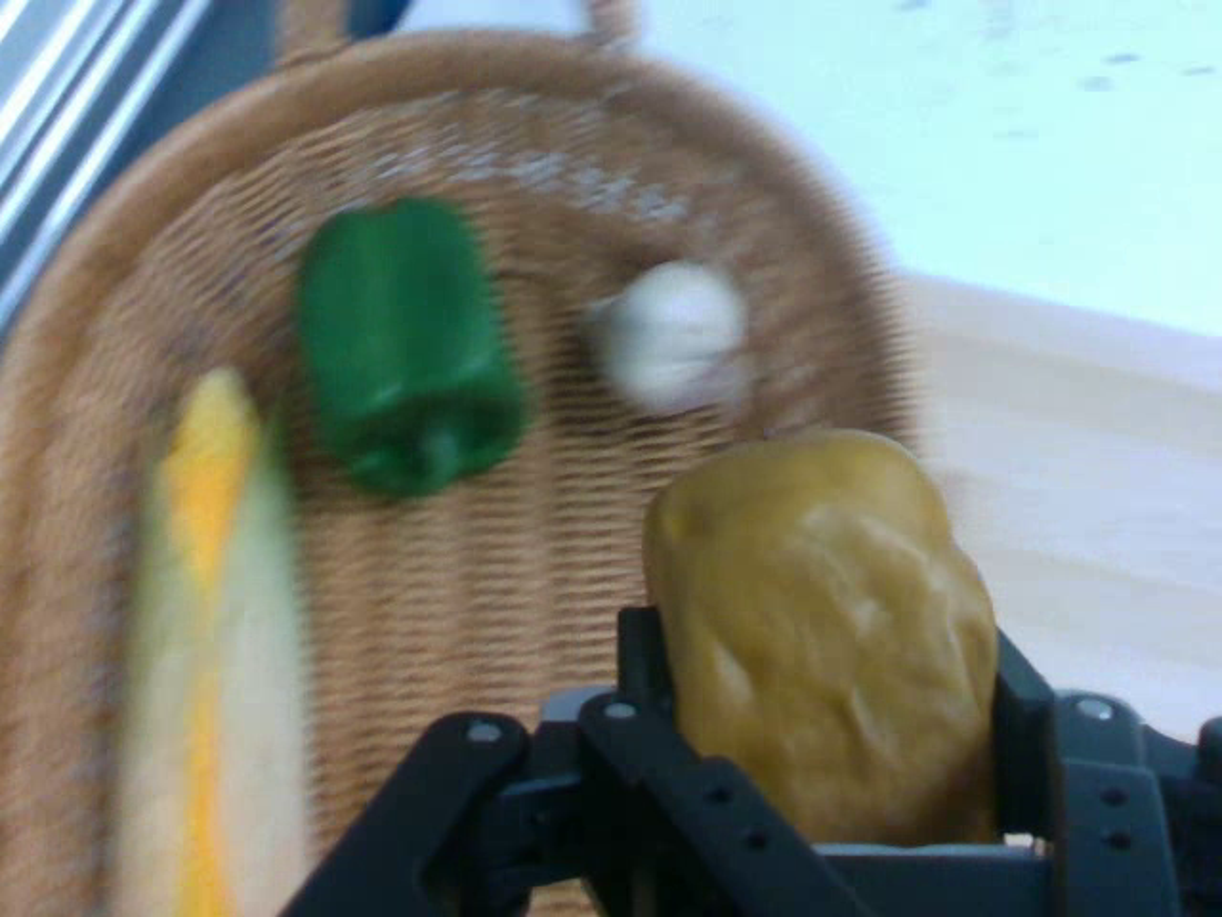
Query: Find the depth of the green bell pepper at 405,348. Use centimeters. Round it. Say it as you would aloud.
Result: Thirty-four centimetres
Query: Distance of the yellow-brown potato at 831,619 relative to the green bell pepper at 405,348? Use centimeters. Round it. Say it as you would aloud.
Result: Twenty-two centimetres
Query: What does the white garlic bulb at 669,335 measure across? Use centimeters. Round it. Say it as you would aloud.
Result: Five centimetres
Query: Measure the white garlic bulb at 669,335 to the corn cob at 212,633, straight line. Use centimeters. Round it. Say it as you would aloud.
Result: Sixteen centimetres
